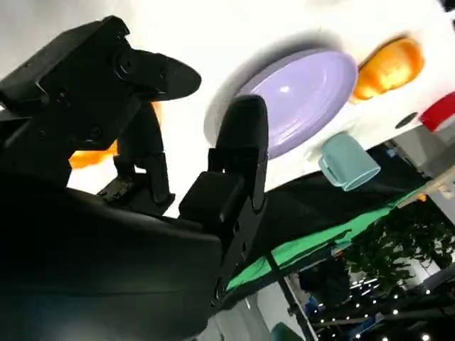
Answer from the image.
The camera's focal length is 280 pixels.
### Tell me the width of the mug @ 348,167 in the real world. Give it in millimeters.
111 millimeters or so.

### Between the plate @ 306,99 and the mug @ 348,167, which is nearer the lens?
That's the plate.

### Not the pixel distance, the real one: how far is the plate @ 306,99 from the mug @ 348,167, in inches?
Around 7.7 inches.

